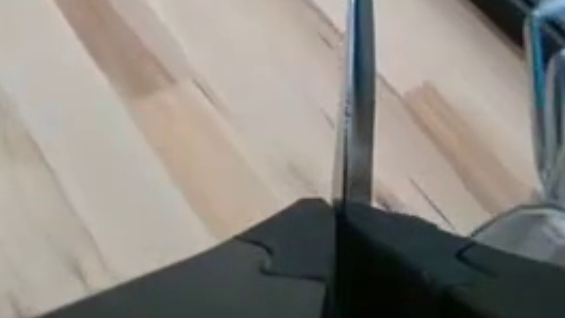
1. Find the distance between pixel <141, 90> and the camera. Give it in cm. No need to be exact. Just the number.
34
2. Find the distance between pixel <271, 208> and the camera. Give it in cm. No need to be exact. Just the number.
31
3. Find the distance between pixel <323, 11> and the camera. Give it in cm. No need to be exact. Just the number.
39
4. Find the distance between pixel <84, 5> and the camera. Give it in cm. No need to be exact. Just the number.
36
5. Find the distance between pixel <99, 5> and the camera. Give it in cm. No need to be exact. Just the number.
36
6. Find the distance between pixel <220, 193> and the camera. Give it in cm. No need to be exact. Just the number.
31
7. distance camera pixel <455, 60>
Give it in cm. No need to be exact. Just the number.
39
